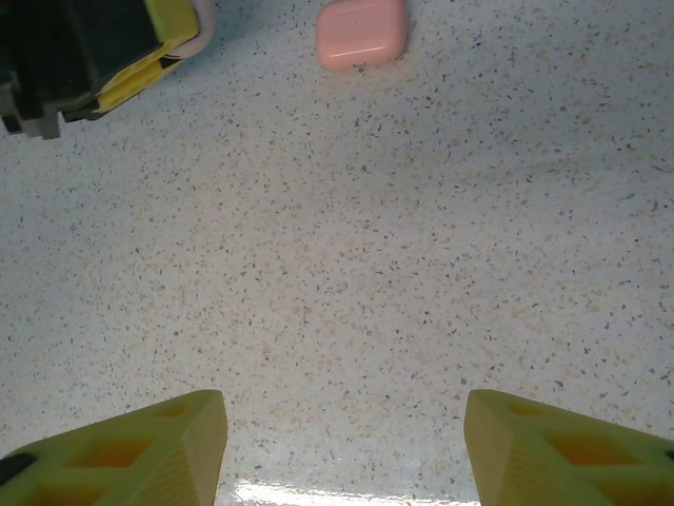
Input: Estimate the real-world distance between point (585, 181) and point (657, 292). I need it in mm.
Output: 69 mm.
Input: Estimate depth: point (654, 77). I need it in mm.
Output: 222 mm.
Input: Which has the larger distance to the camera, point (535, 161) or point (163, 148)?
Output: Point (163, 148).
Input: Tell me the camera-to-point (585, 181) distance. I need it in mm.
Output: 228 mm.
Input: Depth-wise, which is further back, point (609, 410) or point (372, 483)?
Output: Point (372, 483).
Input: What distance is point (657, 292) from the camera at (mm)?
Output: 213 mm.
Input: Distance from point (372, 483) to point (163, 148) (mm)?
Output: 283 mm.
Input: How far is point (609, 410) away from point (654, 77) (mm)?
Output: 181 mm.
